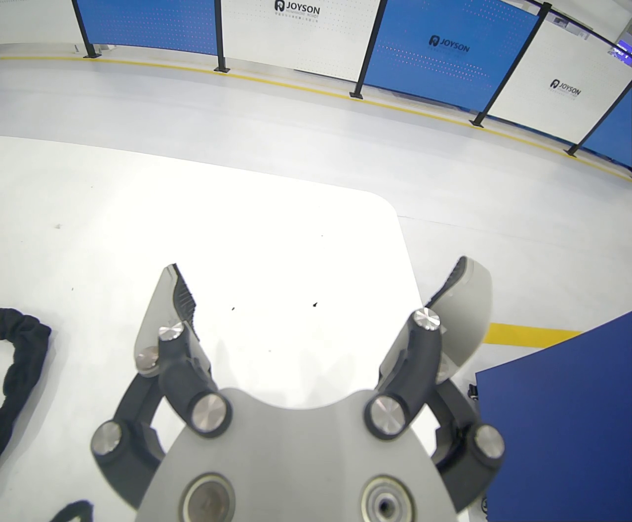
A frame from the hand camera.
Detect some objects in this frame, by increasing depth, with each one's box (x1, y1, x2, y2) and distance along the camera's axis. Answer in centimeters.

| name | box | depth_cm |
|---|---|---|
| blue partition panel | [78, 0, 217, 54] | 206.9 |
| blue partition panel | [365, 0, 537, 111] | 206.9 |
| white partition panel | [222, 0, 379, 81] | 208.5 |

